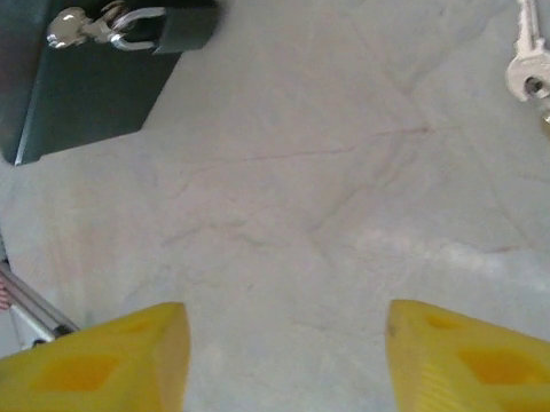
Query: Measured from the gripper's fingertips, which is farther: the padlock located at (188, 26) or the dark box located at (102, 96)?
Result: The dark box.
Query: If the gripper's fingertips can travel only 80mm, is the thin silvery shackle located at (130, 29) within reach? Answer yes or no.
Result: No.
